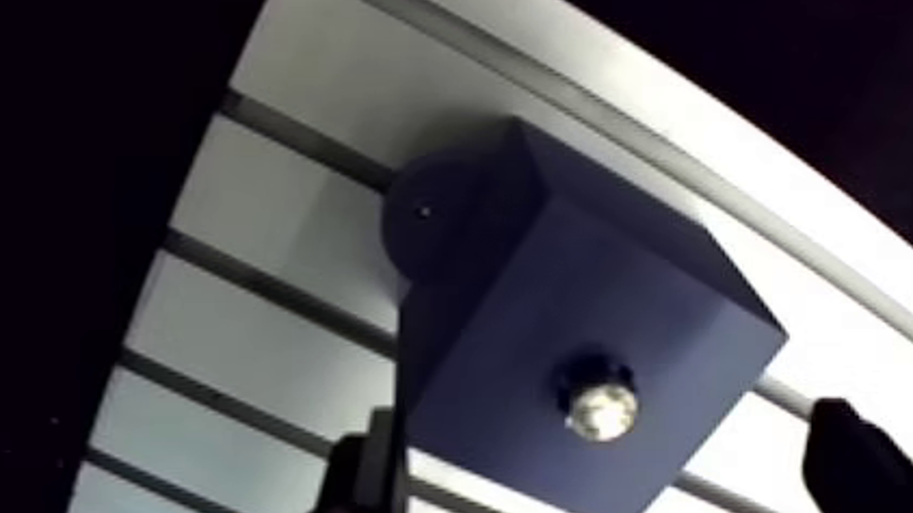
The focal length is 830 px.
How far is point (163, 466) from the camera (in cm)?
29.8
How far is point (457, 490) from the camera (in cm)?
31.0
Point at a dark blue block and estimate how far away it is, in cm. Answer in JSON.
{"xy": [559, 267], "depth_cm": 18.8}
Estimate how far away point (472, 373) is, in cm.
20.0
